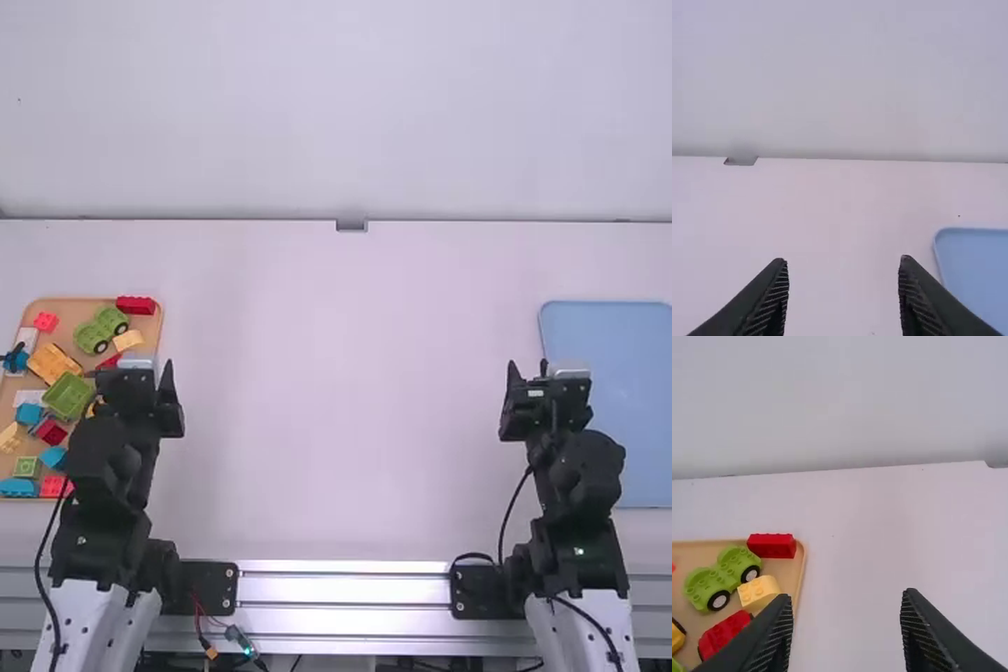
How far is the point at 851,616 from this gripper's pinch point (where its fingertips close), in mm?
247

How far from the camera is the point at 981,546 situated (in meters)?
0.375

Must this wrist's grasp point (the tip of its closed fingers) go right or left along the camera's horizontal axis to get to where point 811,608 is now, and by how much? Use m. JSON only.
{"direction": "left", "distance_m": 0.037}

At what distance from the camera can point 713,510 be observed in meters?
0.510

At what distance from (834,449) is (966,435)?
26.6cm

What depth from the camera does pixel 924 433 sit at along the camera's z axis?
0.534 meters

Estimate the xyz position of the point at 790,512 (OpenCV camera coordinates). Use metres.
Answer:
(-0.086, 0.015, 0.478)

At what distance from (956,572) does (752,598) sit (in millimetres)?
258

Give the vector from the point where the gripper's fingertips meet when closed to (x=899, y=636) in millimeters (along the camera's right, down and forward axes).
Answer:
(63, 111, 202)

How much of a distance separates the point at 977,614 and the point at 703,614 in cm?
33.1

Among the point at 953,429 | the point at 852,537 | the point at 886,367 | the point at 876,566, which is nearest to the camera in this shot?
the point at 876,566

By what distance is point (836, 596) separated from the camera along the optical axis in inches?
13.52

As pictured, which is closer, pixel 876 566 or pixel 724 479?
pixel 876 566

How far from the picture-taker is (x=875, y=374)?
1.546 ft

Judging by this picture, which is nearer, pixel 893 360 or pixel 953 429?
pixel 893 360

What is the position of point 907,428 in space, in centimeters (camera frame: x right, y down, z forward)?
(13.1, -14.6, 53.0)

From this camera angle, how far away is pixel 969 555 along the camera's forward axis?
1.200ft

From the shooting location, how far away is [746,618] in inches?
11.86

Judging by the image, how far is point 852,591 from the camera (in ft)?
1.138

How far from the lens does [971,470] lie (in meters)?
0.512

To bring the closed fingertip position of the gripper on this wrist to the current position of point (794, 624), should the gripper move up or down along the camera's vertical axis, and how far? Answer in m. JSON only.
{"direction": "down", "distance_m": 0.107}

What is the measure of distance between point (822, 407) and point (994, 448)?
353mm

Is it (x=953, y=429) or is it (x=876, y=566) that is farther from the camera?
(x=953, y=429)

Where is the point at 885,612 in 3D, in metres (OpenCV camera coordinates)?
(0.054, 0.128, 0.319)

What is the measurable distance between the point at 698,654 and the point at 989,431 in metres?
0.589

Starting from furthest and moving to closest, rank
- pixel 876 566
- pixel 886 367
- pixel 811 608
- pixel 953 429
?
1. pixel 953 429
2. pixel 886 367
3. pixel 876 566
4. pixel 811 608

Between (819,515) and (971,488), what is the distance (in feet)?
0.883
